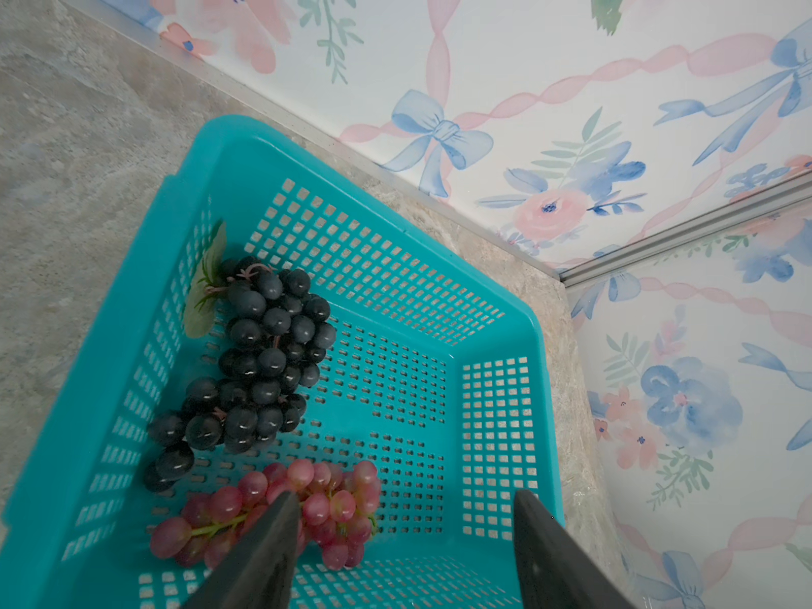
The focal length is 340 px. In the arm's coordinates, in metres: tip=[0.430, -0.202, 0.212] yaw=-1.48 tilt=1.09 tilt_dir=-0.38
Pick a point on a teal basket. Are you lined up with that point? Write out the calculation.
Teal basket: at (430, 396)
Going straight down, the gripper lands at: (231, 493)
Offset right in the image ≈ 0.200 m
Offset up in the image ≈ 0.086 m
Image right, in the arm's axes = (cos(yaw), sin(yaw)) = (cos(-1.48), sin(-1.48)) = (0.091, -0.996)
Image up, in the arm's axes = (-sin(yaw), cos(yaw)) = (0.996, 0.091)
Move = offset right * image right + offset up * image up = 0.200 * (0.091, -0.996) + 0.086 * (0.996, 0.091) = (0.104, -0.191) m
New position = tip + move = (0.430, -0.202) + (0.104, -0.191) = (0.534, -0.393) m
Distance to move = sqrt(0.104^2 + (-0.191)^2) = 0.217 m
Lined up (within 0.02 m)? 0.217 >= 0.02, so no
